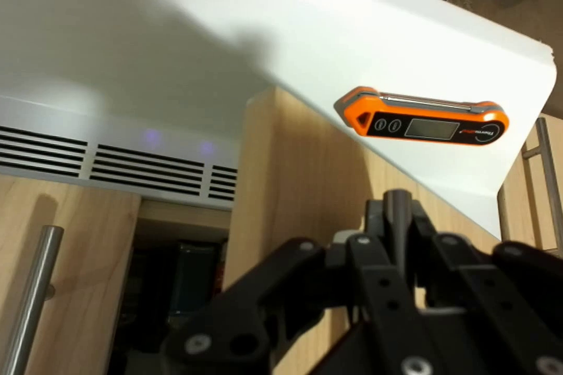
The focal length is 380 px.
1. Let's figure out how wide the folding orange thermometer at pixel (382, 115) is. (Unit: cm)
3.8
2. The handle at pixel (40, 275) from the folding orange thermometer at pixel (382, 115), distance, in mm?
264
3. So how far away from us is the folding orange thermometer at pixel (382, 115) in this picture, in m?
0.319
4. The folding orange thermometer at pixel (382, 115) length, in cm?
15.7
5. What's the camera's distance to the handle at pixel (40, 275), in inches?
9.1
